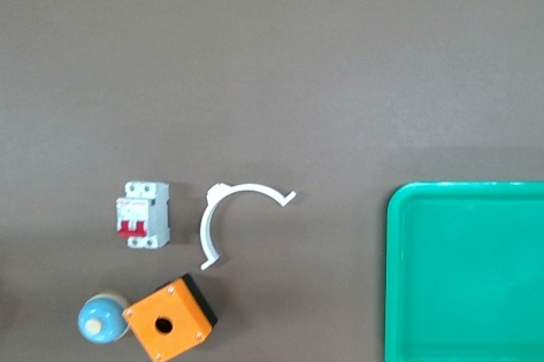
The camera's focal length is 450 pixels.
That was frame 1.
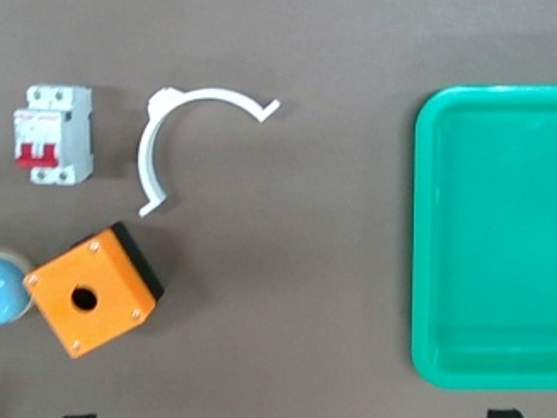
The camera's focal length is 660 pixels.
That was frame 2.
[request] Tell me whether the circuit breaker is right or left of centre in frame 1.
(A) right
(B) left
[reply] B
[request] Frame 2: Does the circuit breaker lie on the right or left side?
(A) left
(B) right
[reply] A
